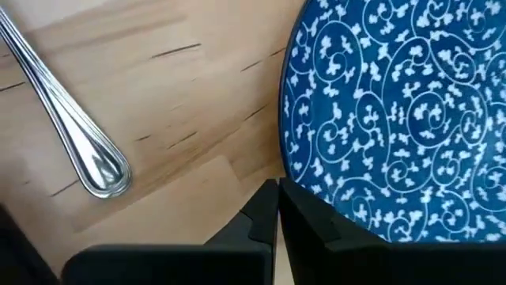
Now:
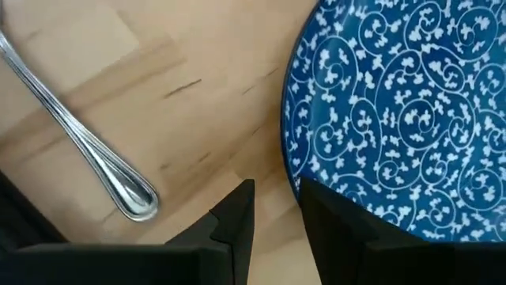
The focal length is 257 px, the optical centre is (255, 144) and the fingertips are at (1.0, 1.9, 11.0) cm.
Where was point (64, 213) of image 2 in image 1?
[8, 177]
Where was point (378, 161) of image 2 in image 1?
[386, 162]
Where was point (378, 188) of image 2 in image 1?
[387, 191]
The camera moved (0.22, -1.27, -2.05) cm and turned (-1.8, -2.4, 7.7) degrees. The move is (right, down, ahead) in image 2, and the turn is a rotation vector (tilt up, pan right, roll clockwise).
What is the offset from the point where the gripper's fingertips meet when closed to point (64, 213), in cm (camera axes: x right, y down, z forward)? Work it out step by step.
Same point in image 1: (8, 177)
Lens distortion: small
Corrected for the turn = (8, 177) rotated by (1.8, 2.4, -7.7) degrees = (35, 198)
Disparity in x = 35 − 64 = -29 px
Pixels from centre = 35 − 255 = -220 px
Depth = (focal length × move right − pixels from centre × move ahead) ÷ disparity = (257 × 0.22 − (-220) × (-2.05)) ÷ (-29) = (56.54 − 451) ÷ (-29) = -394.46 ÷ (-29) = 13.6 cm
Right of the camera = (x − centre x) × depth ÷ focal length = (64 − 255) × 13.6 ÷ 257 = -10.1 cm
Down from the camera = (y − centre y) × depth ÷ focal length = (213 − 144) × 13.6 ÷ 257 = 3.7 cm
From the fingertips = (right, down, depth) − fingertips = (-10.1, 3.7, 13.6) − (1.0, 1.9, 11.0) = (-11.1, 1.8, 2.6) cm
Would closing now pinch that exact spot? no
